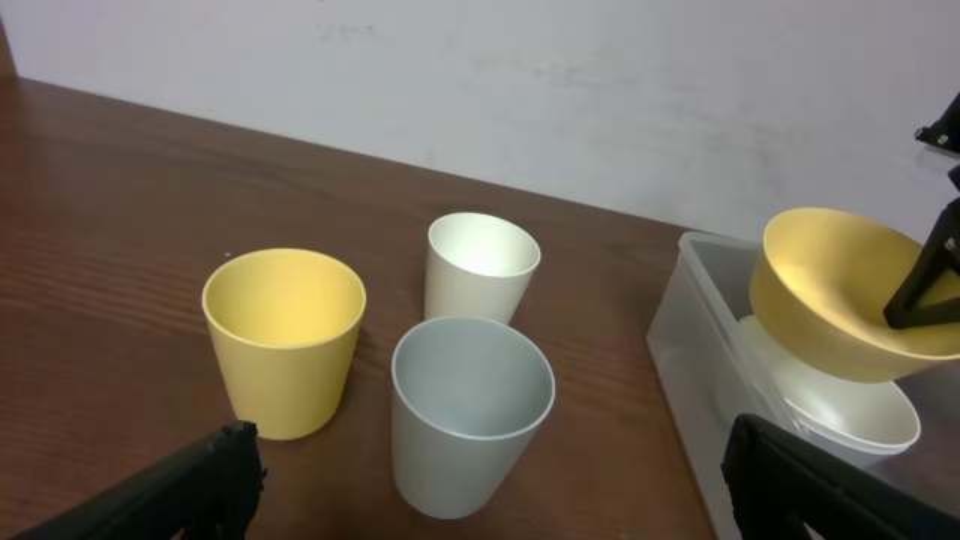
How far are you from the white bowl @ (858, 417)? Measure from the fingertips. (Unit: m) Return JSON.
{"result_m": 0.341}
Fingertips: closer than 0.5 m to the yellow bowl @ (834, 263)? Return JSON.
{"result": true}
